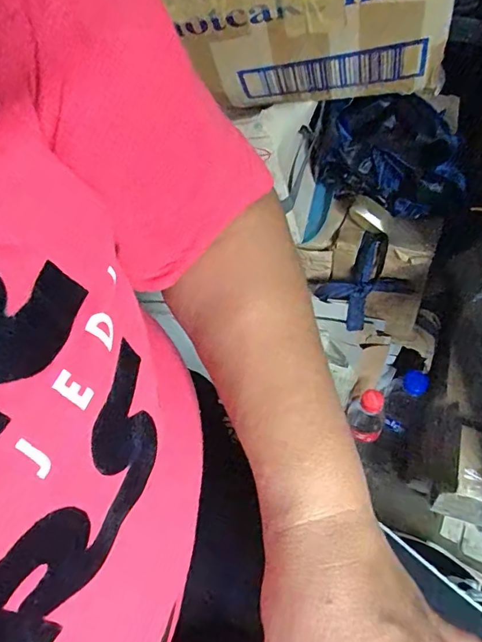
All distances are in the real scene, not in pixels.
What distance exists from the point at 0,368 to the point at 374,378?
0.562m

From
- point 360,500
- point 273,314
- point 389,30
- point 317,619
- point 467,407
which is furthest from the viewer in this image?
point 467,407

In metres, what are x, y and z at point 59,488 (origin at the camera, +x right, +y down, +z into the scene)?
(-0.056, 0.052, 0.143)

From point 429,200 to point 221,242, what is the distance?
1.153 feet

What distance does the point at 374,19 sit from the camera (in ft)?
1.128

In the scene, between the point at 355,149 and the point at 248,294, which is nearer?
the point at 248,294

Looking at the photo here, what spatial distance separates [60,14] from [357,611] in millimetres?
236

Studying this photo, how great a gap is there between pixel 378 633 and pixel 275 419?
0.091 m

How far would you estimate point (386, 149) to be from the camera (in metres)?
0.483

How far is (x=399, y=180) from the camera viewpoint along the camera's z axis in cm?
50.0

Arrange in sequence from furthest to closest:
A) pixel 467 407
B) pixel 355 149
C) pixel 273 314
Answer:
pixel 467 407
pixel 355 149
pixel 273 314

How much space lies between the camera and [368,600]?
0.596 ft

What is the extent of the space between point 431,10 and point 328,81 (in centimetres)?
9.8

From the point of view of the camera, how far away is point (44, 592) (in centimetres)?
15.0

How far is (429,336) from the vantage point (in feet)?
1.949

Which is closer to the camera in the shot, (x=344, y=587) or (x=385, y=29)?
(x=344, y=587)

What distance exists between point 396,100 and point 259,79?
144mm

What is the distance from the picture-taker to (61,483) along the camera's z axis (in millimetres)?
144

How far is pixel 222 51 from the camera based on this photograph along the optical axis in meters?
0.381

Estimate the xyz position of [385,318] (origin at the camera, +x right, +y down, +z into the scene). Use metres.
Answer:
(0.188, -0.004, 0.587)

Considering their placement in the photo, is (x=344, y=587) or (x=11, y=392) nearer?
(x=11, y=392)

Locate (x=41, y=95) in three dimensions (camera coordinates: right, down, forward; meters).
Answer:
(-0.065, -0.074, 0.151)

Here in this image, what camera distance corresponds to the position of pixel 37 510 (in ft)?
0.452
